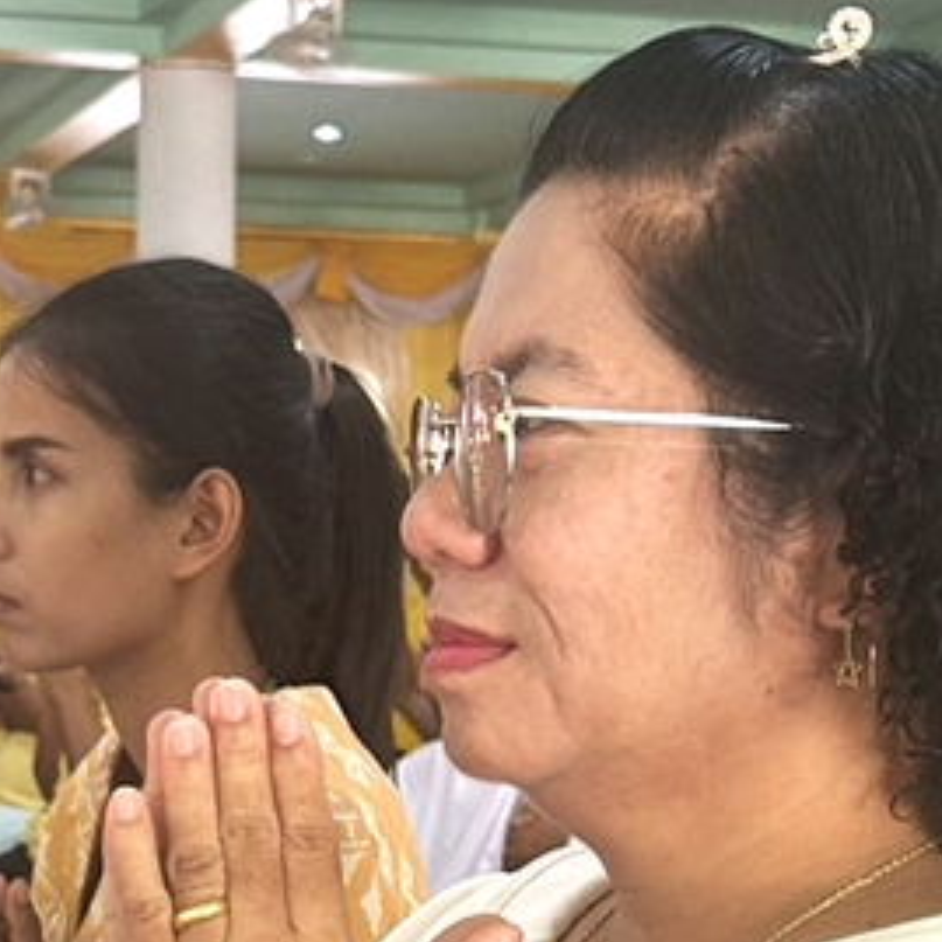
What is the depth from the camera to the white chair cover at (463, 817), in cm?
328.1
